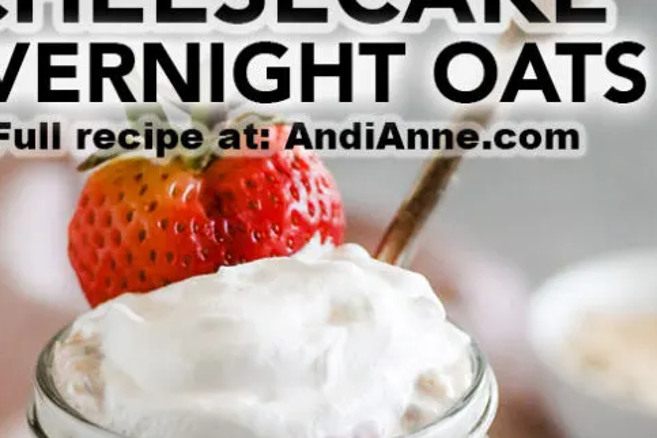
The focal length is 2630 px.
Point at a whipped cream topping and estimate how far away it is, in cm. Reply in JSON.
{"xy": [267, 357], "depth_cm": 39.6}
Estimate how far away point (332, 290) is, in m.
0.409
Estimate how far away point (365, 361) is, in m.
0.400
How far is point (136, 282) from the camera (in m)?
0.423
